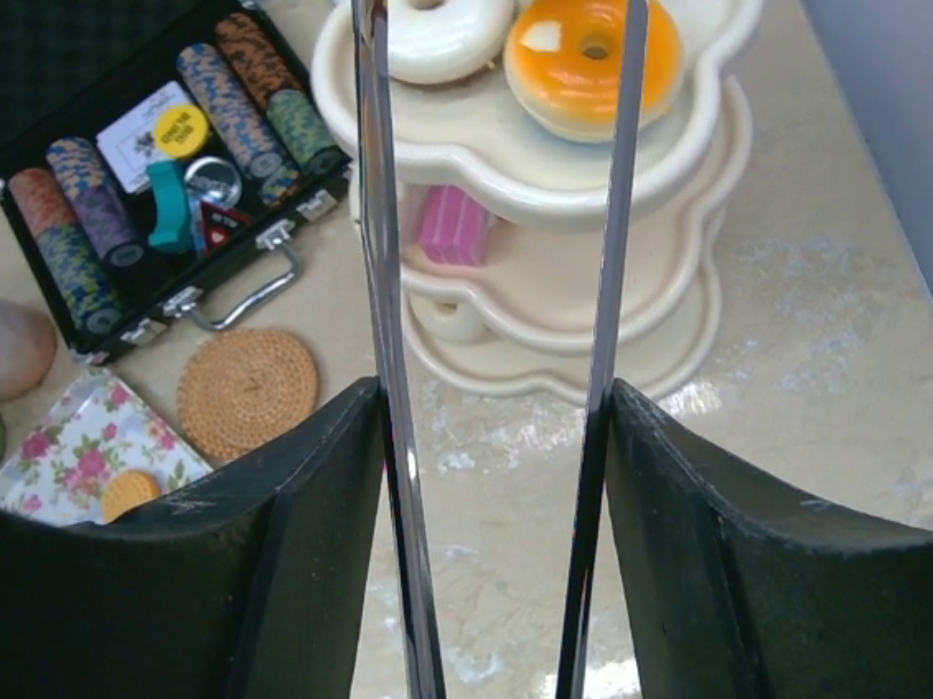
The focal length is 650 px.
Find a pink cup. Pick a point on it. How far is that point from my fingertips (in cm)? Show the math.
Where the fingertips would meet: pixel (493, 391), depth ≈ 14.9 cm
Pink cup: pixel (9, 343), depth ≈ 52.7 cm
Ahead = object depth − fingertip depth = 52.7 − 14.9 = 37.8 cm
Right of the fingertips ≈ -40.2 cm
Down from the fingertips ≈ 0.7 cm
Distance = √(ahead² + right² + down²) = √(37.8² + (-40.2)² + 0.7²) = 55.2 cm
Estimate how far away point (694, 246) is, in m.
0.36
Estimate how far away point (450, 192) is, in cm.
37.0
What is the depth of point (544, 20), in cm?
25.1
